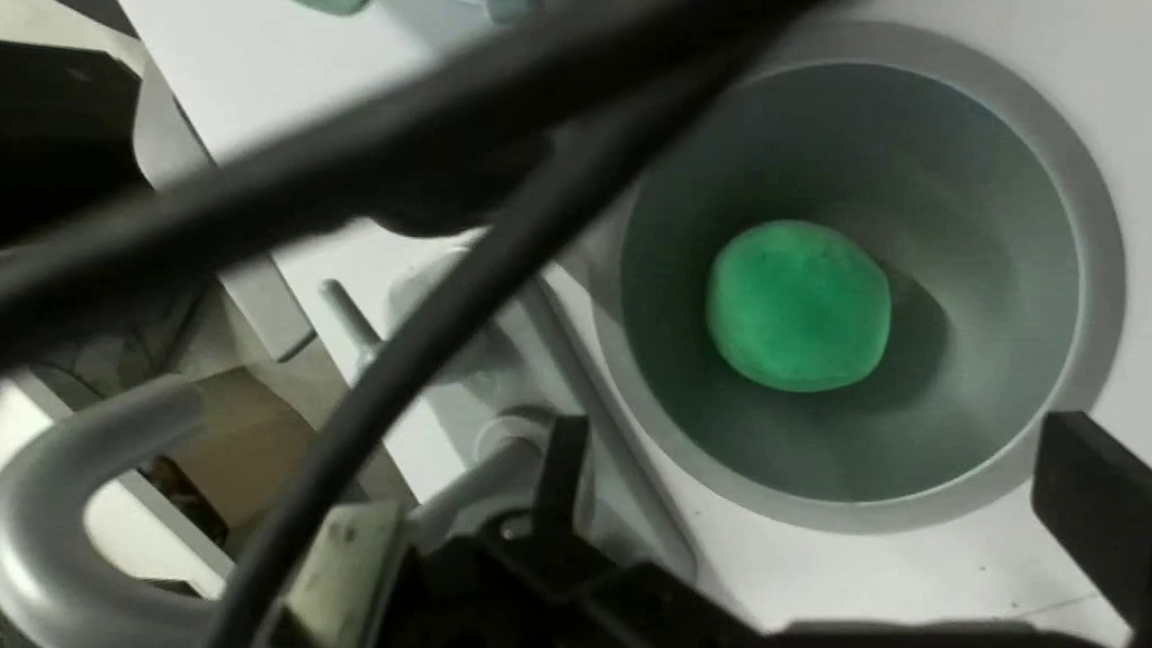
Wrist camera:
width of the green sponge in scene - 6.2 centimetres
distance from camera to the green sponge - 26.9 centimetres
